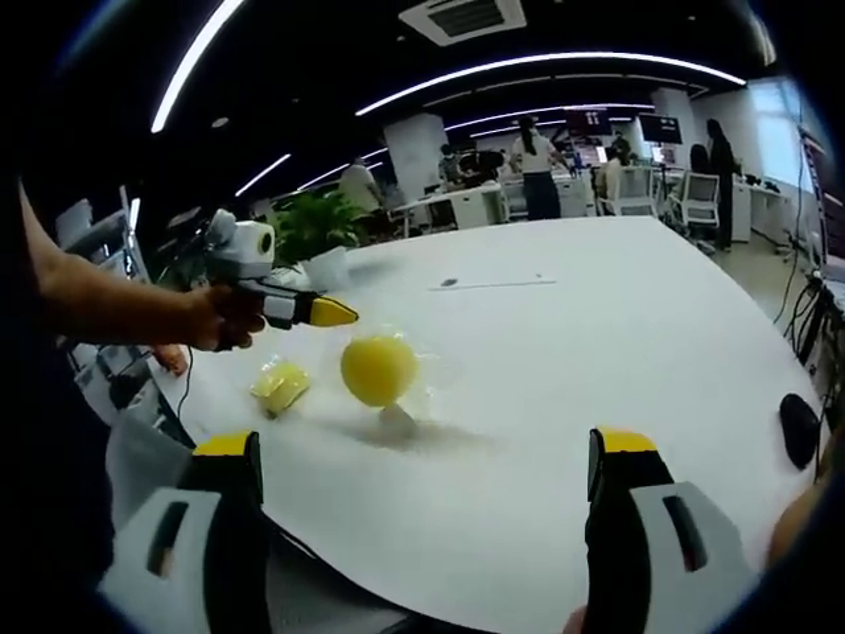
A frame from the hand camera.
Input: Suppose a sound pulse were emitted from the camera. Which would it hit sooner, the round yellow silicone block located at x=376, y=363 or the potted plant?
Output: The round yellow silicone block.
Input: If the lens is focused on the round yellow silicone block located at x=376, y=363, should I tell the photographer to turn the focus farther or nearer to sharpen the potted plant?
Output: Farther.
